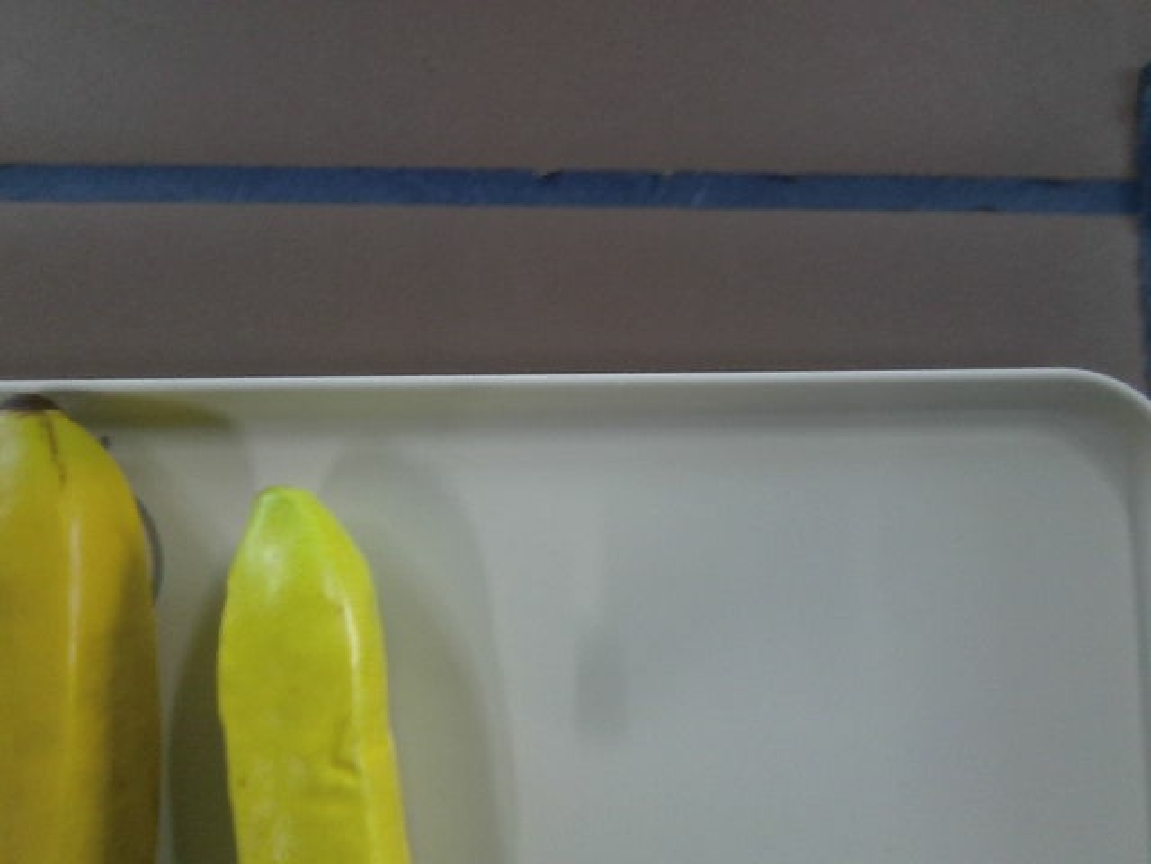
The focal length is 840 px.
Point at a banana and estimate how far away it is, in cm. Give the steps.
Location: (313, 774)
Endpoints: (218, 689), (386, 669)
Size in the image = sqrt((386 - 218)^2 + (689 - 669)^2) = 169 px
True size: about 3.4 cm
Distance = focal length * true size / size in the image = 840 * 3.4 / 169 = 16.9 cm
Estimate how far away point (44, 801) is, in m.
0.158
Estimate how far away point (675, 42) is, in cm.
22.3
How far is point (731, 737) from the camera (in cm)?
20.2
